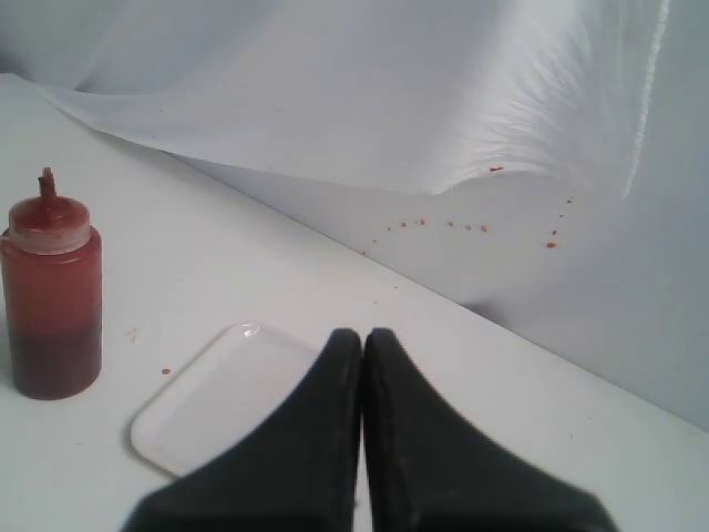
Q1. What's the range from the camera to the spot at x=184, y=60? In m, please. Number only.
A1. 0.783

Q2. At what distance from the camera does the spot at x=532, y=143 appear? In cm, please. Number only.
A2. 59.0

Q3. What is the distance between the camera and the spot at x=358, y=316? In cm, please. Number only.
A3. 68.7

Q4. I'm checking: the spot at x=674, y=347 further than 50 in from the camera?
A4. no

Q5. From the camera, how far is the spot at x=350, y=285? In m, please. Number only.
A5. 0.741

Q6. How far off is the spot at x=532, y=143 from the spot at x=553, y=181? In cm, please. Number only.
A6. 6.1

